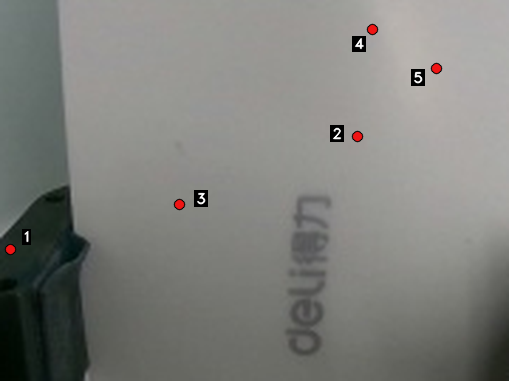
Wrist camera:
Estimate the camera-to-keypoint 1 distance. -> 78 mm
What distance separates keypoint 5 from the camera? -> 77 mm
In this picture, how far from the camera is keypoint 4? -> 76 mm
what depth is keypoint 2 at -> 79 mm
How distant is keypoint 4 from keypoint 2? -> 13 mm
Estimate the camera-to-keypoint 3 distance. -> 82 mm
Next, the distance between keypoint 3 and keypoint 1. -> 22 mm
